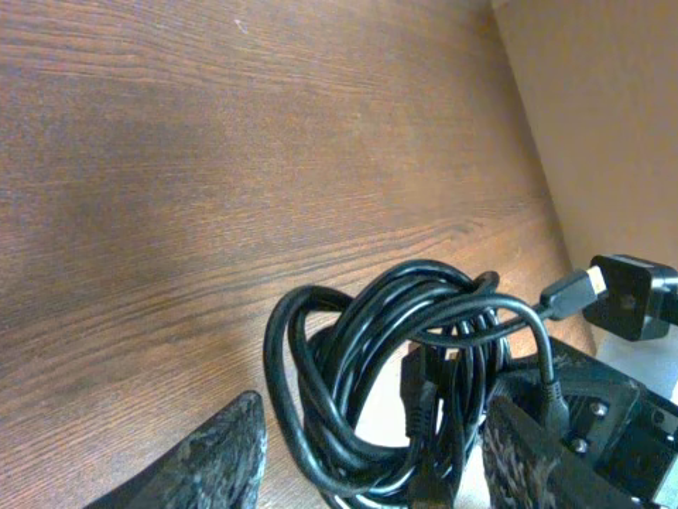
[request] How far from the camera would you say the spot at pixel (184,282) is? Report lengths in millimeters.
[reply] 290 mm
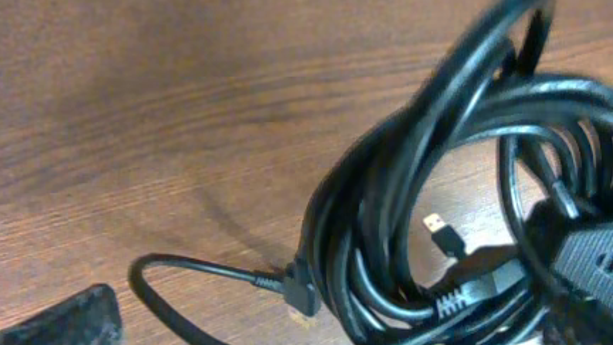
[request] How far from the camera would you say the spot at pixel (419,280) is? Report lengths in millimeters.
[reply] 321 mm
